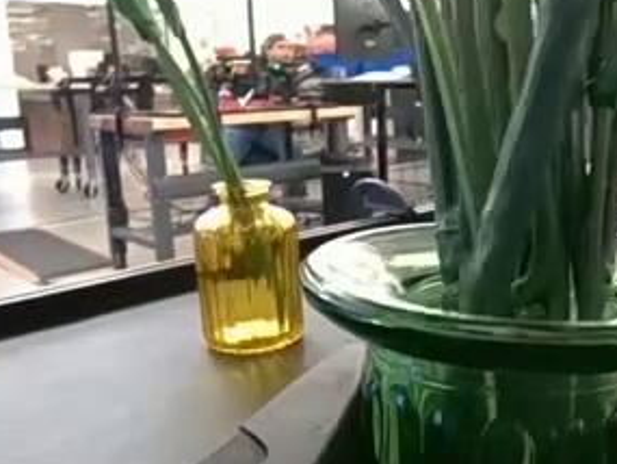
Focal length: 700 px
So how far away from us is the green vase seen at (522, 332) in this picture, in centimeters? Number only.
7.1

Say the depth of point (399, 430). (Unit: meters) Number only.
0.080

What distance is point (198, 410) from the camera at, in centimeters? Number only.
31.0

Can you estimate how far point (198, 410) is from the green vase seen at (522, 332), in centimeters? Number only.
25.7

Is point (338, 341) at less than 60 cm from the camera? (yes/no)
yes

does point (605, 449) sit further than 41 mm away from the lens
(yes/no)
yes

